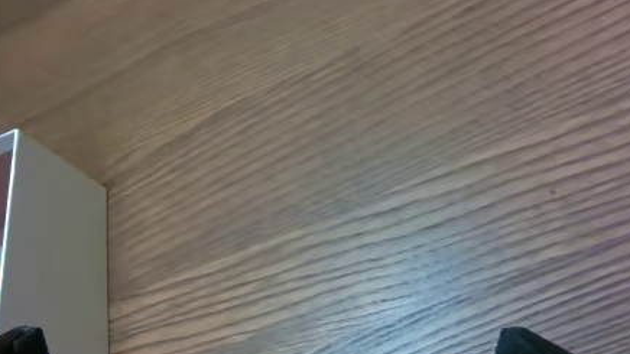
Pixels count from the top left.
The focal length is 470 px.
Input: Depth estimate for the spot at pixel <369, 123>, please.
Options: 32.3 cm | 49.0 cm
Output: 32.3 cm
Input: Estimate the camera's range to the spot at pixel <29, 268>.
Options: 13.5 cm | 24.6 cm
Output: 24.6 cm
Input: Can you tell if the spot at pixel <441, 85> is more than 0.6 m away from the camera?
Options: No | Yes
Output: No
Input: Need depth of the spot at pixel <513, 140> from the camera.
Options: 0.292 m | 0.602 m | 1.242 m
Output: 0.292 m
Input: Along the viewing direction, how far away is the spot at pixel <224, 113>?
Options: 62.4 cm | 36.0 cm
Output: 36.0 cm
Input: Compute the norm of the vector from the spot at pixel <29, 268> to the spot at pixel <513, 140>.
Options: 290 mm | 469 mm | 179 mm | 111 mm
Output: 290 mm
